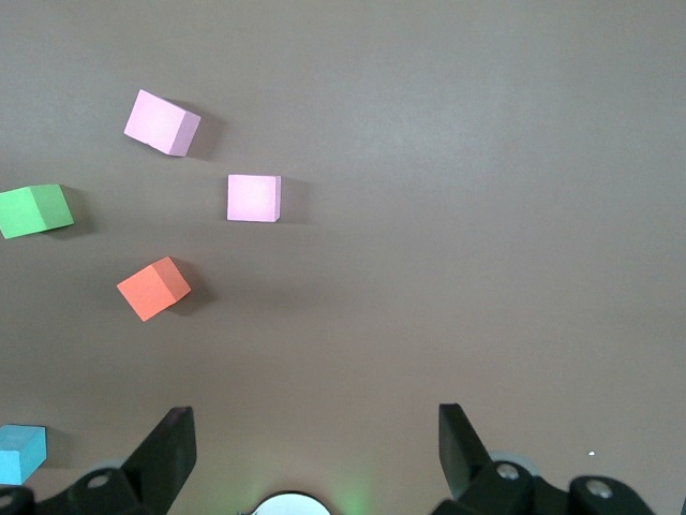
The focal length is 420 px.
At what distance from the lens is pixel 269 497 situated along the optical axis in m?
0.709

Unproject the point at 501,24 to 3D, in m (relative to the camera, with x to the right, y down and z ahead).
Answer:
(0.208, -0.315, 0.551)

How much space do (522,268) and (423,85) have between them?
0.305 meters

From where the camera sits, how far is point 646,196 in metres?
0.601

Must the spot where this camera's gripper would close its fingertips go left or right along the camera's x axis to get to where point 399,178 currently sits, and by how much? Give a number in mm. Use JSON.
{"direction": "right", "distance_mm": 88}

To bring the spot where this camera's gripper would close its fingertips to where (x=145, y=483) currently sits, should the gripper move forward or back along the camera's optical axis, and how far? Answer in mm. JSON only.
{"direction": "back", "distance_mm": 50}

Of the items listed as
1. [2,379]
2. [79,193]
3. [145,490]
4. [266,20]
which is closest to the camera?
[145,490]

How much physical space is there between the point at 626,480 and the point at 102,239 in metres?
0.942

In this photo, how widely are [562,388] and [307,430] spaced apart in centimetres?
42.1

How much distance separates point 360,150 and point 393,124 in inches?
2.29

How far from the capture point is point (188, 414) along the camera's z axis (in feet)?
0.515

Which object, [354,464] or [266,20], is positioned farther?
[354,464]

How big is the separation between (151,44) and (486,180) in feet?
1.643

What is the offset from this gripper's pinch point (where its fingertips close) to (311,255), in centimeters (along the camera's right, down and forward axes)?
(-4.1, -6.5, 45.8)

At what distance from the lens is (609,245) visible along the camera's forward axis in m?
0.617

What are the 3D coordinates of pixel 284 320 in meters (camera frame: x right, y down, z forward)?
(-0.094, 0.094, 0.641)

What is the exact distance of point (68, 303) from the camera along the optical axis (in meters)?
0.634

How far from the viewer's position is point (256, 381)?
2.174ft

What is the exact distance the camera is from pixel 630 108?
57.5 cm

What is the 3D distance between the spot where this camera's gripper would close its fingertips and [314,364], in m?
0.506

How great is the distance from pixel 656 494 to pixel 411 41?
84.3cm

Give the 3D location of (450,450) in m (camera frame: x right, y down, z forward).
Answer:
(0.034, 0.061, 0.132)

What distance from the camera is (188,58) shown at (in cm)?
56.2

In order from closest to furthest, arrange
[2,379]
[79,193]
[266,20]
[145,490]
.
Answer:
[145,490]
[266,20]
[79,193]
[2,379]

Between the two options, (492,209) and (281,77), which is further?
(492,209)

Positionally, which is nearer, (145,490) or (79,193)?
(145,490)

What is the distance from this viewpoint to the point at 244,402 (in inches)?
26.39
